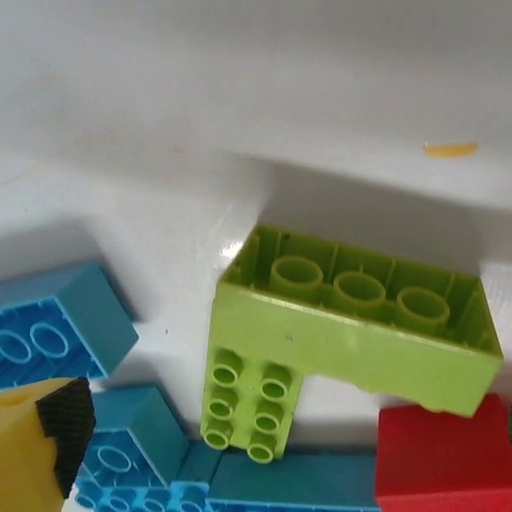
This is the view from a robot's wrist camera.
<question>If the red lego located at <442, 462> and the blue brick located at <56, 323> were packed into a tray keeping their left-to-right order from the photo, which end would the red lego located at <442, 462> go in, left or right?</question>
<answer>right</answer>
<question>Which side of the photo, top or bottom, should a crop start from so that the red lego located at <442, 462> disappears before the blue brick located at <56, 323>?</question>
<answer>bottom</answer>
<question>After a left-right mirror of this image, would the red lego located at <442, 462> sit in the right or left half?</question>
<answer>left</answer>
<question>Suppose a light puff of air blows the green brick located at <382, 323> slightly toward the camera's left. Do the green brick located at <382, 323> and the blue brick located at <56, 323> end up further apart or closer together?</question>
<answer>closer together</answer>
<question>In a NumPy image array indexed as img[row, col] with row 0 at the top, is the row index of the red lego located at <442, 462> smaller than that of the blue brick located at <56, 323>?</question>
<answer>no</answer>
